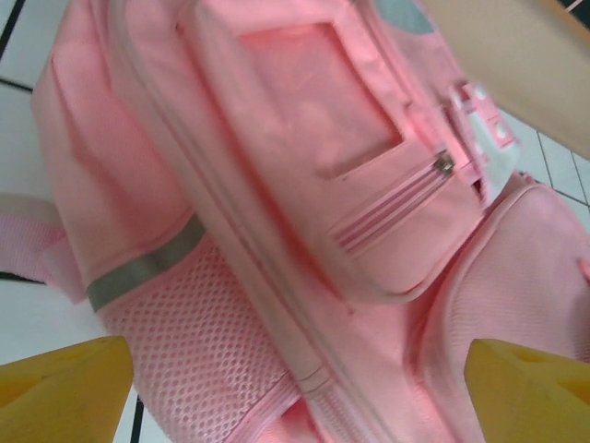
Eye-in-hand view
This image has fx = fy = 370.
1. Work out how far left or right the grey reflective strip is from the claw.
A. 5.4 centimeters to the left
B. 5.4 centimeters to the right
A. 5.4 centimeters to the left
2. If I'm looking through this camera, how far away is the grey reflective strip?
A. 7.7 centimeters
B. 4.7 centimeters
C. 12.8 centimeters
C. 12.8 centimeters
